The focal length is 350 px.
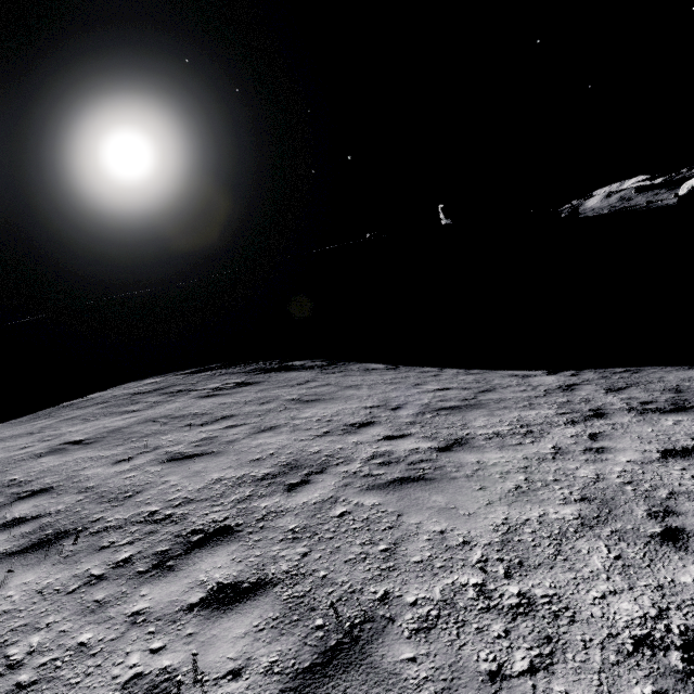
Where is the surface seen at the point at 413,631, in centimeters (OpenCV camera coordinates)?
(48, 205, 250)

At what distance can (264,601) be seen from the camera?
294cm

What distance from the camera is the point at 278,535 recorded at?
12.6ft

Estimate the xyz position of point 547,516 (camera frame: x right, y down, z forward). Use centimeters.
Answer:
(213, 181, 370)

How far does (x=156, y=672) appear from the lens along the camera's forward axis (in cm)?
241

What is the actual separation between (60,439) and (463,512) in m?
10.2

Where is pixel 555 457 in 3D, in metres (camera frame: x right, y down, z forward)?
(3.09, 1.63, 5.14)

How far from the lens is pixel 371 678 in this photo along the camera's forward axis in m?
2.20

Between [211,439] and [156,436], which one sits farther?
[156,436]

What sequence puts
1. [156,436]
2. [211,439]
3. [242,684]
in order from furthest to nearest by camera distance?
1. [156,436]
2. [211,439]
3. [242,684]

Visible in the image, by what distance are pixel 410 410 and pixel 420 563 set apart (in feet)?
17.6

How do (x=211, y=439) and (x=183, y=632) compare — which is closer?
(x=183, y=632)

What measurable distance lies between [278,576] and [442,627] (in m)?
1.51

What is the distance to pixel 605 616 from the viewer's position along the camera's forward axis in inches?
96.1

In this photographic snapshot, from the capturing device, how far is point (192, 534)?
405 cm

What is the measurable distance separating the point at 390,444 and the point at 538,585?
3.67m

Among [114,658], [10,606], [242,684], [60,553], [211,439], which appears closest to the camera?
[242,684]

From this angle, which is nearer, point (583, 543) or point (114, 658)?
point (114, 658)

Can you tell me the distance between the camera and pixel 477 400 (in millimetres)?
8867

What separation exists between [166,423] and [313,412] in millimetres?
4060

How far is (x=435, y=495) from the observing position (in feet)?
14.4

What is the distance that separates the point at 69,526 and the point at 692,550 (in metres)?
6.90

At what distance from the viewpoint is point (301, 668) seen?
232 centimetres
